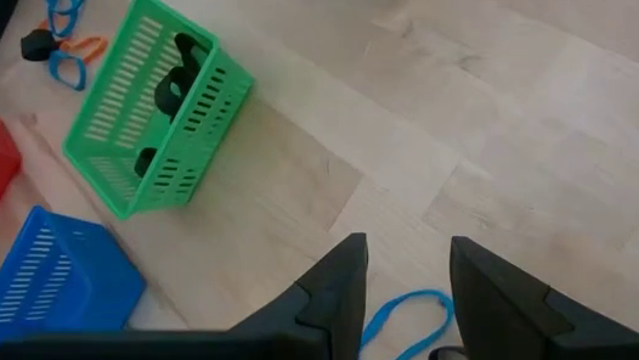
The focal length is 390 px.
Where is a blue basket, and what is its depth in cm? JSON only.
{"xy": [69, 283], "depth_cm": 38.7}
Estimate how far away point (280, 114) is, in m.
0.31
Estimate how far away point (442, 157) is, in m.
0.25
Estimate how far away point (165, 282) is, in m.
0.34
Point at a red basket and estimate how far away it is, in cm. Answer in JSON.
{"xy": [1, 153], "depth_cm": 43.8}
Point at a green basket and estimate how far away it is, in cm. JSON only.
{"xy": [120, 125], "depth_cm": 35.0}
